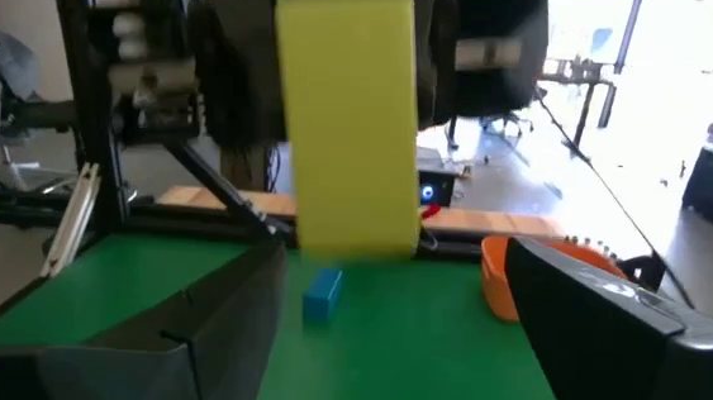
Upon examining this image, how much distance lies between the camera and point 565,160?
12.766 feet

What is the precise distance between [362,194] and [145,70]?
13.1 centimetres

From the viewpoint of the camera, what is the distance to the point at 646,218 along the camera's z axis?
2.808 meters

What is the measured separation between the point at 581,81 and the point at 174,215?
392.4cm

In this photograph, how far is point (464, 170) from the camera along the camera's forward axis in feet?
11.217

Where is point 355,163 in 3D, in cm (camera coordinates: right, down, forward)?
(0.0, -0.8, 8.7)

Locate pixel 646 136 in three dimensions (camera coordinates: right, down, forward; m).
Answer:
(2.554, -0.564, 3.514)

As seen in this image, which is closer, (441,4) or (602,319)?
(602,319)

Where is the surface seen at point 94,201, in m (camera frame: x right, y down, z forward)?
(-0.350, 0.002, 0.556)

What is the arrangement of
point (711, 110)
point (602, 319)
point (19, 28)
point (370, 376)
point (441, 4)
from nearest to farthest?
point (602, 319) → point (441, 4) → point (370, 376) → point (19, 28) → point (711, 110)

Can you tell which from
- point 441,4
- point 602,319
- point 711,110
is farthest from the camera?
point 711,110

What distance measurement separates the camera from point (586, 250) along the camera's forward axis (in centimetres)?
51.9

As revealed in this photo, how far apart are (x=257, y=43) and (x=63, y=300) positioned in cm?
45.7

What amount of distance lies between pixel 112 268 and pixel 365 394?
35.8 centimetres

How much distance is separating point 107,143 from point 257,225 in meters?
0.223

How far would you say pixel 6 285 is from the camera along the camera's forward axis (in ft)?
1.587

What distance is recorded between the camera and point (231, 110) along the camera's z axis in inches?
6.37

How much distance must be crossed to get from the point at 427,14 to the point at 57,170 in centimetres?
310.5

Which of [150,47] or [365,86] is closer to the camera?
[365,86]

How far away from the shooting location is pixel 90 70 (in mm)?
504

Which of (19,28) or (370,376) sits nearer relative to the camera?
(370,376)

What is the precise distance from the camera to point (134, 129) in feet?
0.602

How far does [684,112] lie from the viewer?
11.062ft
